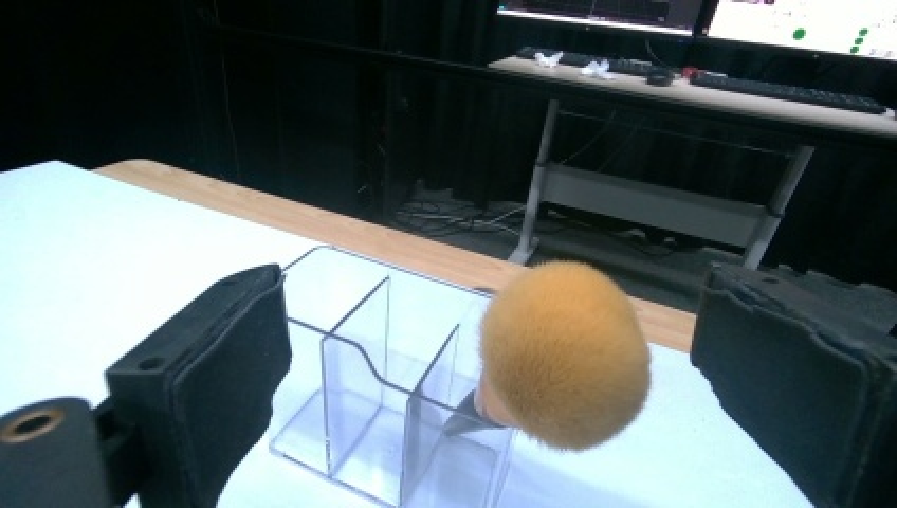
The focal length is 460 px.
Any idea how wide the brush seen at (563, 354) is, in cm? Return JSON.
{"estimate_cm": 4.0}
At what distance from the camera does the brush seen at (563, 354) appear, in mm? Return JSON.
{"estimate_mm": 99}
